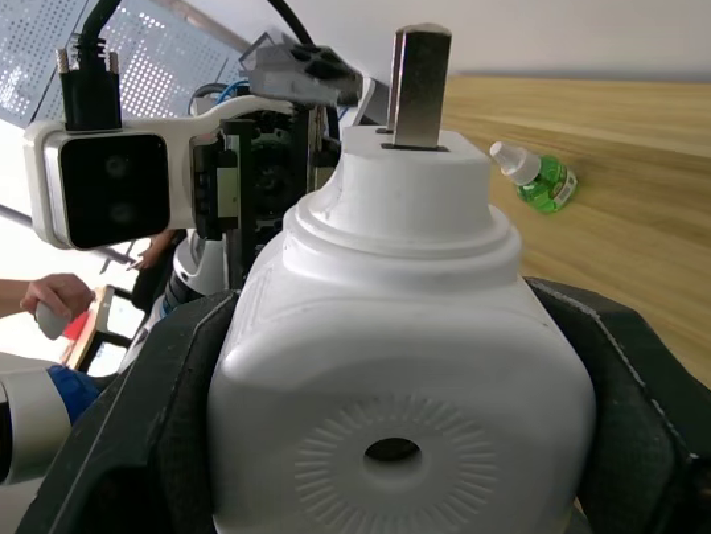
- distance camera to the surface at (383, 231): 7.4 cm
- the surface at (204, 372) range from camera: 7.6 cm
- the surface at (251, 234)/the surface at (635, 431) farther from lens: the surface at (251, 234)
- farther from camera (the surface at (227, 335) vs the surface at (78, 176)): the surface at (78, 176)
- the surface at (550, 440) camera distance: 7.4 cm
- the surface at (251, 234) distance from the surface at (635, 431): 15.6 cm
